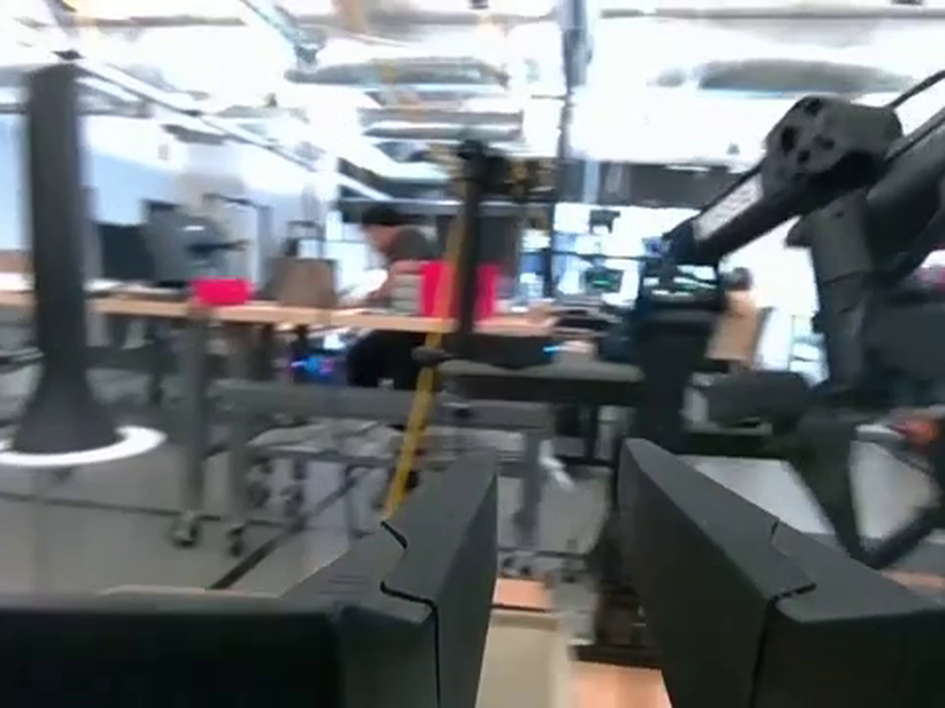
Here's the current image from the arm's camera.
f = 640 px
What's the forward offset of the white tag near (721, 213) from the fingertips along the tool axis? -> Roughly 40.5 cm ahead of the tips.
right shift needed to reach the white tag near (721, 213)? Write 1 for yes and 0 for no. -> 1
